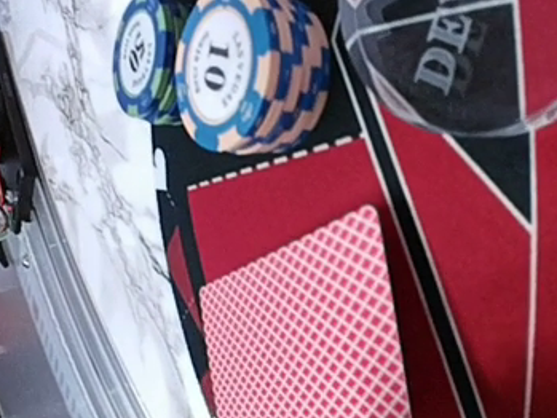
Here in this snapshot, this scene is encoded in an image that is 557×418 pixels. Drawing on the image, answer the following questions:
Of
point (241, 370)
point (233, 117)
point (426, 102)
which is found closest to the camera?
point (426, 102)

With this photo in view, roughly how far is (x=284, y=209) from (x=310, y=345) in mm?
36

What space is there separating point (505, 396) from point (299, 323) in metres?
0.052

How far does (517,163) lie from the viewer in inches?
3.57

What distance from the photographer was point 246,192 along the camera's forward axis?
15.4 centimetres

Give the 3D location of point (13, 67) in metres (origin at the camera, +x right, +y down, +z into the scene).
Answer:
(-0.211, -0.107, 0.393)

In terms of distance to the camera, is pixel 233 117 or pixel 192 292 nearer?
pixel 233 117

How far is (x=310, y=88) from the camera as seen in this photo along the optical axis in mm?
121

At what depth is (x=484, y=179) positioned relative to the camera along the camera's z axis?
0.097 metres

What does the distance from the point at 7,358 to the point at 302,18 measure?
0.541m

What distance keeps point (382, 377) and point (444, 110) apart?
55 millimetres

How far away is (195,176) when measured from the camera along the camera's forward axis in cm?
17.4

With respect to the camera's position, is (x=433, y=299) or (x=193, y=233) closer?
(x=433, y=299)

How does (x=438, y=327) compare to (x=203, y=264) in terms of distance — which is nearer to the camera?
(x=438, y=327)

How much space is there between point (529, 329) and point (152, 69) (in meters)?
0.123

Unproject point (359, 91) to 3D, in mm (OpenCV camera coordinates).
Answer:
(18, -26, 119)

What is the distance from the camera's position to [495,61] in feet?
0.286

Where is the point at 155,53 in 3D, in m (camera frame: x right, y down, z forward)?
(-0.037, -0.045, 0.155)

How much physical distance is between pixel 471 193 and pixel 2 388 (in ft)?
2.168

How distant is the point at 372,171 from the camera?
11.7 cm

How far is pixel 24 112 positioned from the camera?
0.363 m

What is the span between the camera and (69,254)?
0.297 m

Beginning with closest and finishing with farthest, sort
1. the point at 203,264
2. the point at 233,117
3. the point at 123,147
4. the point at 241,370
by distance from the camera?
the point at 233,117 < the point at 241,370 < the point at 203,264 < the point at 123,147
